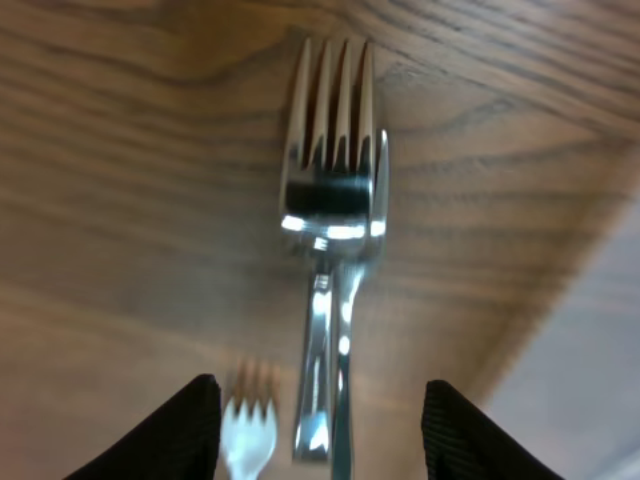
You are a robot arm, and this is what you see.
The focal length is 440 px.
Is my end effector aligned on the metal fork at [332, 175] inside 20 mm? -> no
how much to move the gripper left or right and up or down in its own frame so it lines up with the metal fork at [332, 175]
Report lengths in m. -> right 0.003 / up 0.035
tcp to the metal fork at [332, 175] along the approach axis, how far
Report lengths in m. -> 0.048
